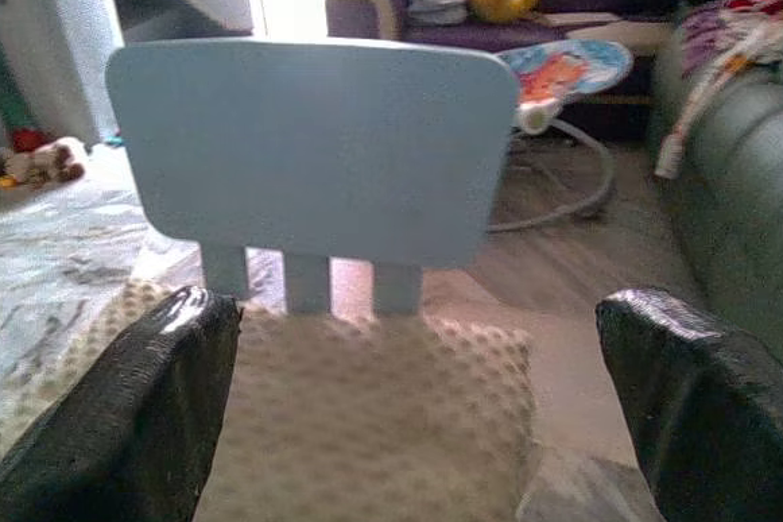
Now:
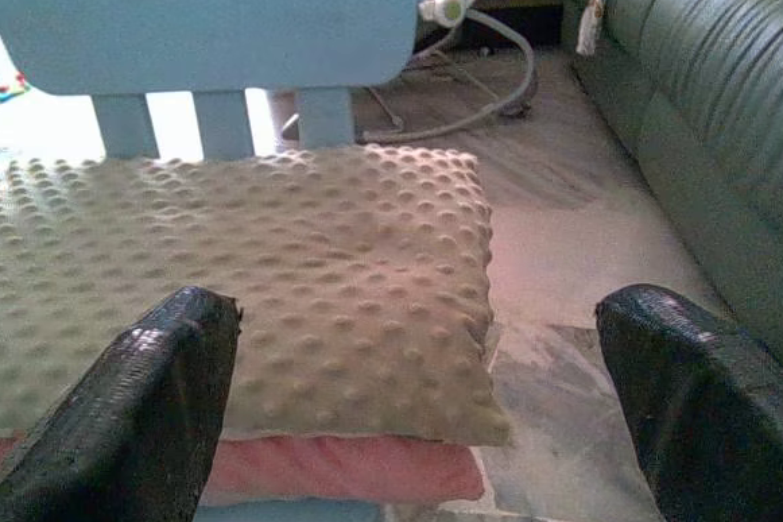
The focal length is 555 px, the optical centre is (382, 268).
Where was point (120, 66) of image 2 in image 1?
[228, 225]
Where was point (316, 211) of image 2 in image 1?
[375, 395]
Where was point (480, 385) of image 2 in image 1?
out of view
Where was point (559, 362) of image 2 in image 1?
[598, 500]
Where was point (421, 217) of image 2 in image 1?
[466, 419]
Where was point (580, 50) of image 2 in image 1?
[659, 173]
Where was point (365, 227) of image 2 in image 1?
[416, 423]
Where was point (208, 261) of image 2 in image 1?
[278, 437]
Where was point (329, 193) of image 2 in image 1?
[389, 376]
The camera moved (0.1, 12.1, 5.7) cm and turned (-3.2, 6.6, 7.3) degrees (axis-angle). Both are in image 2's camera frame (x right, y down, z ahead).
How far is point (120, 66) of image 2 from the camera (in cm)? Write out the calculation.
Same point in image 1: (228, 225)
Lens distortion: small
Without the rotation = (228, 225) rotated by (3.2, -6.6, -7.3) degrees = (149, 216)
Disparity in y = 216 − 66 = 150 px
Pixels from centre = 216 − 268 = -52 px
Depth = (focal length × move down − pixels from centre × move ahead) / disparity = (555 × 12.1 − (-52) × 5.7) / 150 = (6715.5 − (-296.4)) / 150 = 7011.9 / 150 = 46.7 cm
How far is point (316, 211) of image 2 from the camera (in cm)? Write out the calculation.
Same point in image 1: (375, 395)
Lens distortion: small
Without the rotation = (375, 395) rotated by (3.2, -6.6, -7.3) degrees = (326, 367)
Disparity in y = 367 − 211 = 156 px
Pixels from centre = 367 − 268 = 99 px
Depth = (focal length × move down − pixels from centre × move ahead) / disparity = (555 × 12.1 − 99 × 5.7) / 156 = (6715.5 − 564.3) / 156 = 6151.2 / 156 = 39.4 cm
